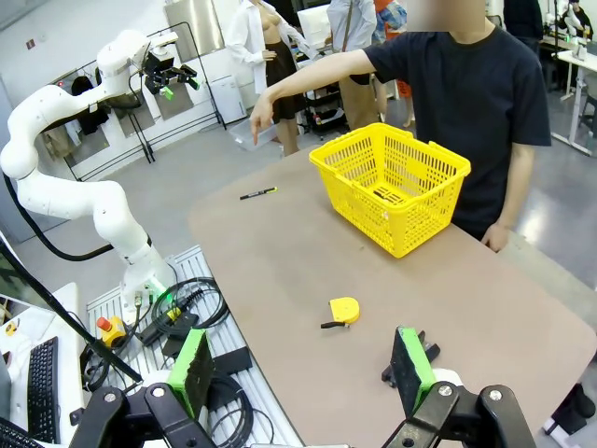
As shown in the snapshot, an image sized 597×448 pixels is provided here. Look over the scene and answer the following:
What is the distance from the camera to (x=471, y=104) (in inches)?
28.60

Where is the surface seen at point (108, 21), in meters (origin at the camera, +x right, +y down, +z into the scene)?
(-2.190, -2.531, 3.042)

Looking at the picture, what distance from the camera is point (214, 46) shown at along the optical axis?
12.418 ft

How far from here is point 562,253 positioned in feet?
4.953

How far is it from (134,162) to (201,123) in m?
1.118

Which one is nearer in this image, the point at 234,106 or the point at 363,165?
the point at 363,165

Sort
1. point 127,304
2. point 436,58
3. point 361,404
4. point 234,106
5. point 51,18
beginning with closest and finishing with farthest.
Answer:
point 361,404 < point 436,58 < point 127,304 < point 51,18 < point 234,106

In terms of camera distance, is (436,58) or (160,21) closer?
(436,58)

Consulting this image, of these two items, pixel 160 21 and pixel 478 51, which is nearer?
pixel 478 51

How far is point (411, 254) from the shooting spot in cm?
78.5

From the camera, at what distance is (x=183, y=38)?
3.580 metres

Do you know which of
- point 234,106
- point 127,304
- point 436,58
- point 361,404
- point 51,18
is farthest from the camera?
point 234,106

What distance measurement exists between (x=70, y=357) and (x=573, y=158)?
325.3 cm

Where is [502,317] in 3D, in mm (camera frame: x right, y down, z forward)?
(420, 167, 583)

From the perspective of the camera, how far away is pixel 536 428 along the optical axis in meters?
0.400

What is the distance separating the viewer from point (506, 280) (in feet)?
2.099

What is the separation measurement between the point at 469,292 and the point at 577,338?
0.267 meters

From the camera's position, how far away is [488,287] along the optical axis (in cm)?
64.5

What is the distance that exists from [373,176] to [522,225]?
1.346 meters

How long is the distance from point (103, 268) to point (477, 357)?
2743mm

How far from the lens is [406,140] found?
88.6 centimetres

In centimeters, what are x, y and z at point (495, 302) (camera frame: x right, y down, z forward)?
(42.0, 14.1, 61.2)

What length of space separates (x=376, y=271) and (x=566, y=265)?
4.846 feet
